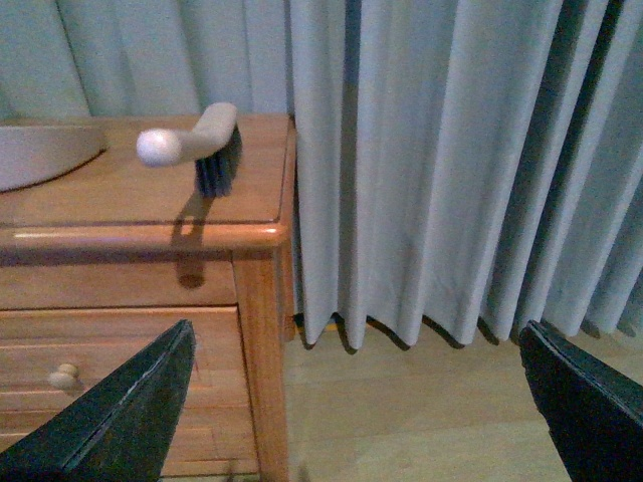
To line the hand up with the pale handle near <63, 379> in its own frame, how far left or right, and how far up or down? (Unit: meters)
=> 0.278 m to the left / 0.258 m down
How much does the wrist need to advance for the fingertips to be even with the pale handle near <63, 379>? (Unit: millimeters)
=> 212 mm
